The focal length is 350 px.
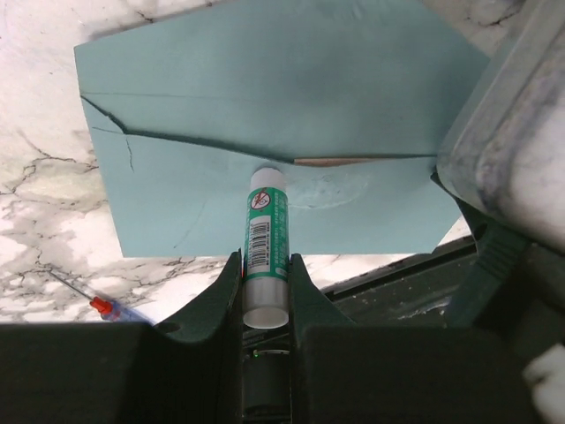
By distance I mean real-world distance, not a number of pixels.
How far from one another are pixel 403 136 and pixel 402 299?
0.19 meters

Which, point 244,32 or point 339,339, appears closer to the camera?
point 339,339

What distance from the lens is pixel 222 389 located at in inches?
2.67

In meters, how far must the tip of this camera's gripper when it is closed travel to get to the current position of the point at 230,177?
0.07

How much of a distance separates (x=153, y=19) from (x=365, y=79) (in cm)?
9.2

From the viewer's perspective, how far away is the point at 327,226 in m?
0.23

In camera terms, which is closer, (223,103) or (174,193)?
(223,103)

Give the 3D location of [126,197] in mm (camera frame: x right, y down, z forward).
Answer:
(-94, -11, 203)

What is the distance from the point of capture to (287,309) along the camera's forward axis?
128 mm

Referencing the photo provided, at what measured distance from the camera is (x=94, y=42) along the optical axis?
0.453ft

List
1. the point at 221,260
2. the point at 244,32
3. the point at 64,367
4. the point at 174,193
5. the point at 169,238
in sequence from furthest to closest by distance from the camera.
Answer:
the point at 221,260 > the point at 169,238 > the point at 174,193 > the point at 244,32 > the point at 64,367

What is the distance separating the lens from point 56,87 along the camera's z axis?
5.96 inches

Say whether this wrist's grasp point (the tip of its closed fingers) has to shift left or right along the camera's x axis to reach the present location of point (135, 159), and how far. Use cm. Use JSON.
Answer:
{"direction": "left", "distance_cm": 7.3}

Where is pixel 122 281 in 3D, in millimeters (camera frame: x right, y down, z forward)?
(-129, 51, 271)

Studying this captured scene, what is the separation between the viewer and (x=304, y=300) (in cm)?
9.3

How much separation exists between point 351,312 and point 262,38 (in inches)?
10.43

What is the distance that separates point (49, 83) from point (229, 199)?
103mm

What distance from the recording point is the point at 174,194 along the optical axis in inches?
8.03

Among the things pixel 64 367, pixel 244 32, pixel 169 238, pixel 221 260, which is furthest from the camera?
pixel 221 260

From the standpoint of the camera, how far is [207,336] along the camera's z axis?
0.06 metres

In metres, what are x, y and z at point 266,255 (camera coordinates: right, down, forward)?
(-0.008, 0.016, 0.137)

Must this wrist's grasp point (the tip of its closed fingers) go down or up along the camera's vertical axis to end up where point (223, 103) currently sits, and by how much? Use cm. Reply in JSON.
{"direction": "up", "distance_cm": 7.1}

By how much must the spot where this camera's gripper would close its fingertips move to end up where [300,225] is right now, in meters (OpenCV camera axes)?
(0.017, -0.013, 0.079)

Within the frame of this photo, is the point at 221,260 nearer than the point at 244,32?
No

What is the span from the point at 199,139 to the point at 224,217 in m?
0.06

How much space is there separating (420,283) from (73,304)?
0.986 feet

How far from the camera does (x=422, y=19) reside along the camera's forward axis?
139 mm
